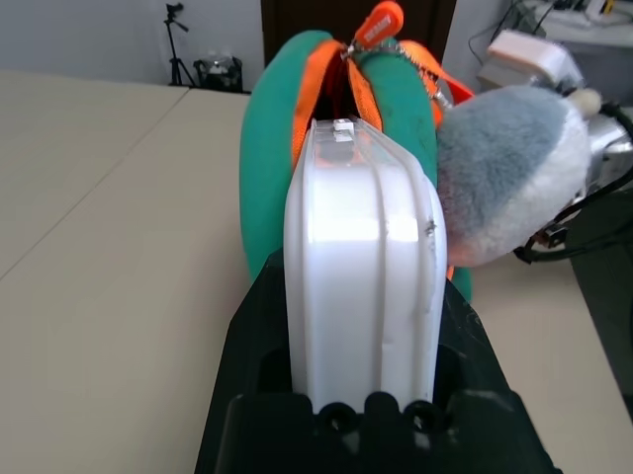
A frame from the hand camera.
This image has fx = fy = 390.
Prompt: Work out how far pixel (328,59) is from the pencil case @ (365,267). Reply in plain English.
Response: It comes to 13.6 cm.

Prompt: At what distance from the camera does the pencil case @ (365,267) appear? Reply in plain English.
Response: It's roughly 7.2 cm from the lens.

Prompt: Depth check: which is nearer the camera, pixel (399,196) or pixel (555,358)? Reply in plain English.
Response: Closer: pixel (399,196)

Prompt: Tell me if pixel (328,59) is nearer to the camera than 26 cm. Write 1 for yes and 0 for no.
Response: 1

